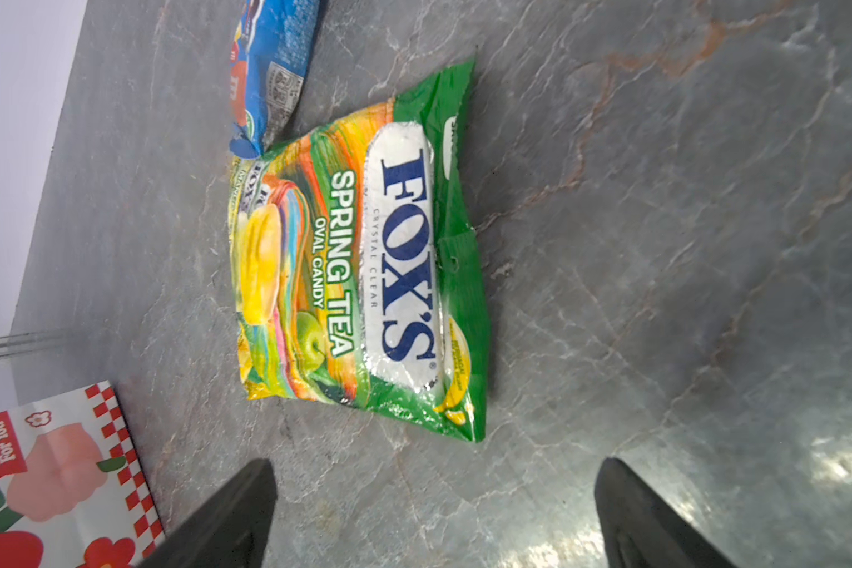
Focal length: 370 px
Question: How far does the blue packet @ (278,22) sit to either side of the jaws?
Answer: 68 millimetres left

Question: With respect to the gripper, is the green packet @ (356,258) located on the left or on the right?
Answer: left

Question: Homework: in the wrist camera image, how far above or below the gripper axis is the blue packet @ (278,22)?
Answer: 104 millimetres up

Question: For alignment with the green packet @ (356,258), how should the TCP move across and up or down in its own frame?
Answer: 29 millimetres left, then 24 millimetres up

